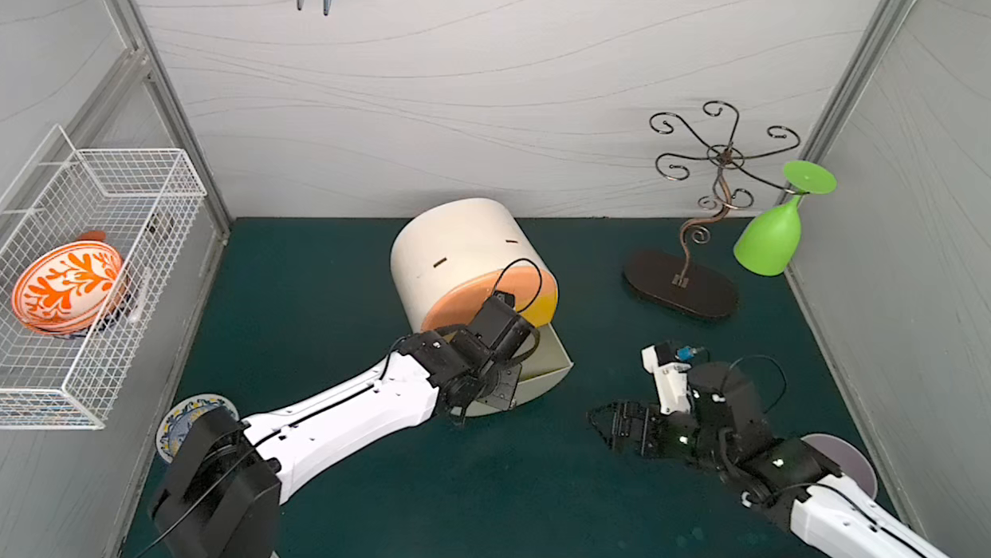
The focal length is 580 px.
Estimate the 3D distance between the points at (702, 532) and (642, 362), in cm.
28.3
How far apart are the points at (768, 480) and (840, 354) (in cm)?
63.7
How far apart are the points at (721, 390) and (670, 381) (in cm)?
14.6
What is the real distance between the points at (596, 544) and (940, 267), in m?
0.634
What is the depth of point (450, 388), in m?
0.591
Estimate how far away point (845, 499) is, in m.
0.532
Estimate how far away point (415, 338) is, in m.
0.630
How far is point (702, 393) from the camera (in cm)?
64.8
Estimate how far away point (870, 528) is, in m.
0.518
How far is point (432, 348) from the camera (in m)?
0.611
